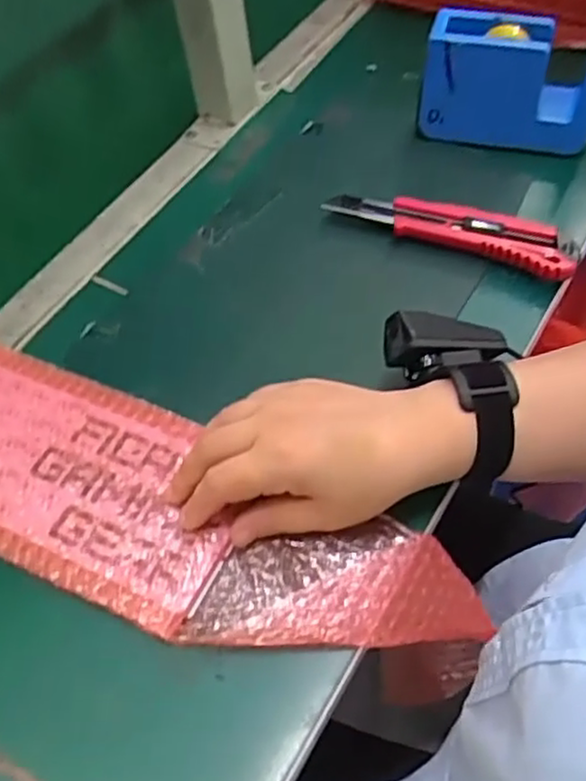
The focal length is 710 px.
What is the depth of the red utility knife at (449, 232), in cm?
50.7
